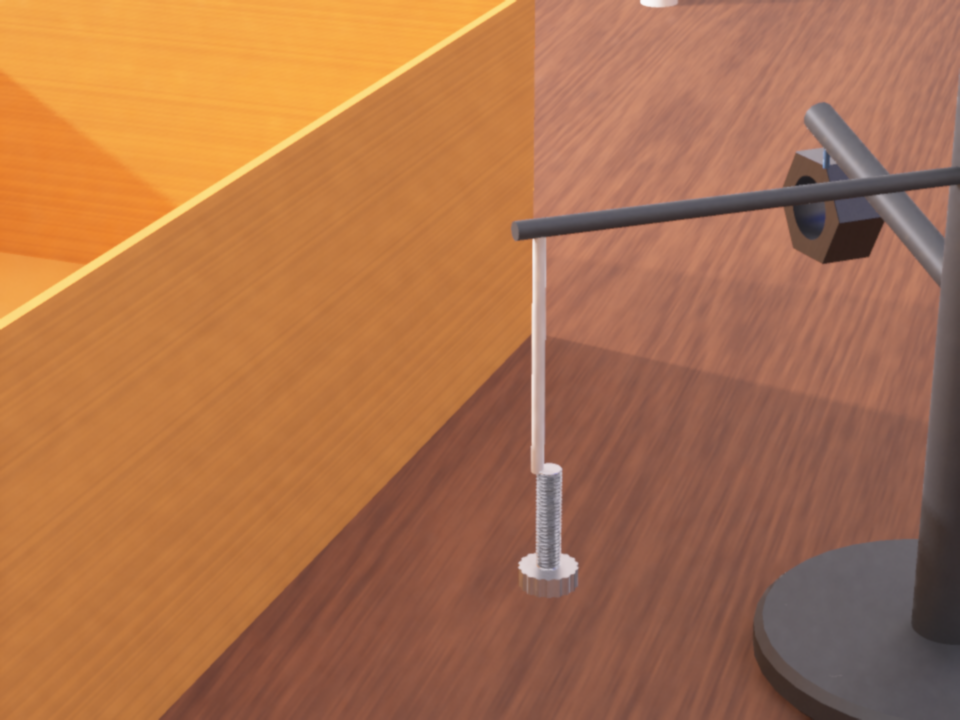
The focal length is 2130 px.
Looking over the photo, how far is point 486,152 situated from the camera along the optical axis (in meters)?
0.946

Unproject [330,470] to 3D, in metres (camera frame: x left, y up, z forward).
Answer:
(0.058, -0.043, 0.834)

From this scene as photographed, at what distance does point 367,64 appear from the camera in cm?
101.6

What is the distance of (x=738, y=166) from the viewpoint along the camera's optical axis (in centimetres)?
128.0

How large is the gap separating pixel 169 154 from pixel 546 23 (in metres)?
0.579

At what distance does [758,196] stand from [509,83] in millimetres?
322

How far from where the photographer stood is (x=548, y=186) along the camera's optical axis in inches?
49.08

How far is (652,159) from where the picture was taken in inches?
50.90

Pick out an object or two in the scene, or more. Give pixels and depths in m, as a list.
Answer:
- bolt [548,560]: 0.676 m

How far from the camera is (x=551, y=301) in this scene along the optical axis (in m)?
1.080

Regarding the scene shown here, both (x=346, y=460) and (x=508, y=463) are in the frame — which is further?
(x=508, y=463)

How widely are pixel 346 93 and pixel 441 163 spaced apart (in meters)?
0.145

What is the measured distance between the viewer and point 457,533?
2.789ft

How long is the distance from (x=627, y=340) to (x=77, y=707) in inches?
16.81

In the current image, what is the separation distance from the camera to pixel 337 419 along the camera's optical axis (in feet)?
2.735

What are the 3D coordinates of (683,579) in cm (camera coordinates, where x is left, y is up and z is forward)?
(-7.8, -8.4, 81.5)

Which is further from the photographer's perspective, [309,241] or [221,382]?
[309,241]

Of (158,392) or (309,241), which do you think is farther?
(309,241)
